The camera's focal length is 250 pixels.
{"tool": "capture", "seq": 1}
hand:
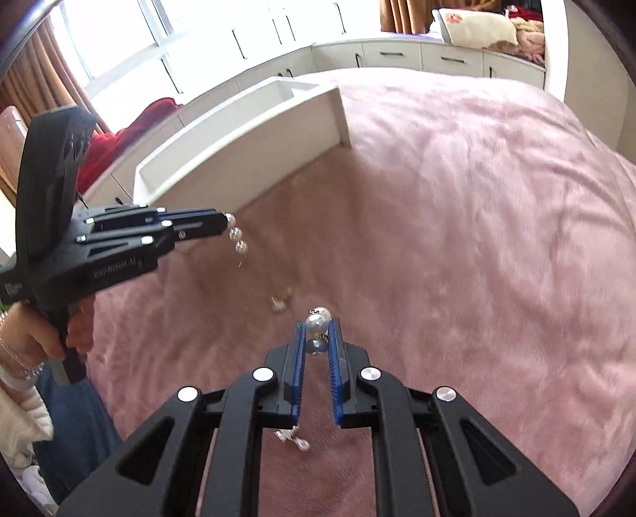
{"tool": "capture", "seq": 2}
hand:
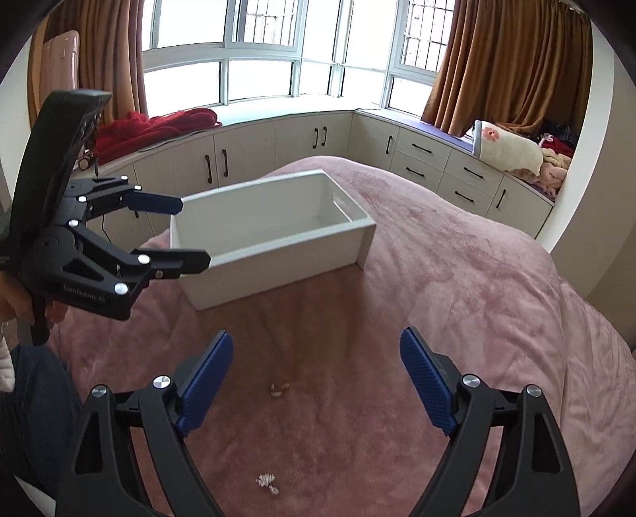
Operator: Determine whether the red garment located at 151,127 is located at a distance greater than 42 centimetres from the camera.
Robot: Yes
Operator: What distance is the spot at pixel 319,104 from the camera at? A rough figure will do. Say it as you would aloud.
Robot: One hundred forty-three centimetres
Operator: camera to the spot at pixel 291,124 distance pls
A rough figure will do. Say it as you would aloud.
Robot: One hundred twelve centimetres
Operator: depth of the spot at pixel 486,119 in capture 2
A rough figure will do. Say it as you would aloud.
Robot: One hundred twenty-five centimetres
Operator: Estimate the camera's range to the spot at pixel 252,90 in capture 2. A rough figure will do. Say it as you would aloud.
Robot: One hundred forty-three centimetres
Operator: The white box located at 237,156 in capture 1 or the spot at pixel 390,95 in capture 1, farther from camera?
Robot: The spot at pixel 390,95 in capture 1
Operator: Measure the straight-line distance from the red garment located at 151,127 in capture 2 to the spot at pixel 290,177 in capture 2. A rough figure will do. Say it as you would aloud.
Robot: Seventy-three centimetres
